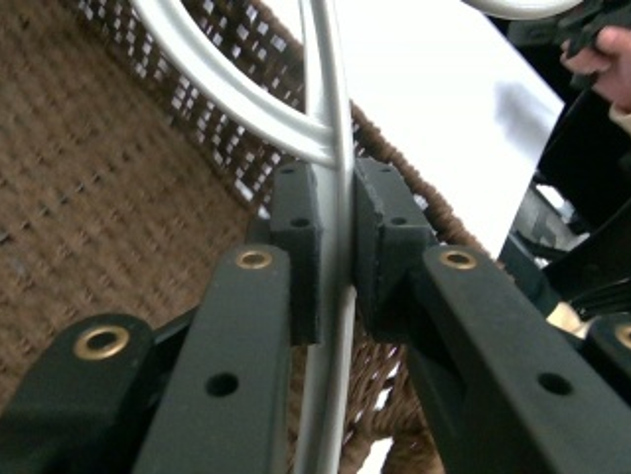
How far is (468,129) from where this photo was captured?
1.545ft

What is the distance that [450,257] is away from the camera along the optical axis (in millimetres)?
78

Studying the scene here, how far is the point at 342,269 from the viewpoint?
103 millimetres

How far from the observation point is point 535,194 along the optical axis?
1686 millimetres

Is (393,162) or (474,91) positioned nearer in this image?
(393,162)

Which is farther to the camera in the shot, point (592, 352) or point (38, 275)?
point (38, 275)

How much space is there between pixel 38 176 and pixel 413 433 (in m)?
0.224

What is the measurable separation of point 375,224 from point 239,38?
16.5cm

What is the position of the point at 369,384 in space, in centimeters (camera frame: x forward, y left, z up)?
(22.0, -2.8, -7.5)

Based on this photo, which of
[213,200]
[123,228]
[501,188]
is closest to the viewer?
[123,228]

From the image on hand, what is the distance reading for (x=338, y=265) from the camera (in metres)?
0.103

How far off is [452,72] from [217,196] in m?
0.365

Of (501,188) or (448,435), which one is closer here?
(448,435)

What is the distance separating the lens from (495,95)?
1.781 feet

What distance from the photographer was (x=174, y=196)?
0.261 m

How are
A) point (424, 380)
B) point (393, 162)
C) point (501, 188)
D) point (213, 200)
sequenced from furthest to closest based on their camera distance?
point (501, 188) > point (213, 200) > point (393, 162) > point (424, 380)

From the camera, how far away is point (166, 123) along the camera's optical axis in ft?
0.905

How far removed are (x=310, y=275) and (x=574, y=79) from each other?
1.846ft

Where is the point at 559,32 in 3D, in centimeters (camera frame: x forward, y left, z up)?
(42.7, -24.2, 20.3)

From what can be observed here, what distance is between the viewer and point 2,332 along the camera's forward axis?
193 millimetres

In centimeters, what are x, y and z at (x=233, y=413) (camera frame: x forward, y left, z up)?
(4.6, 0.9, -1.9)

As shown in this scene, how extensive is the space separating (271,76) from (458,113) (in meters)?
0.321
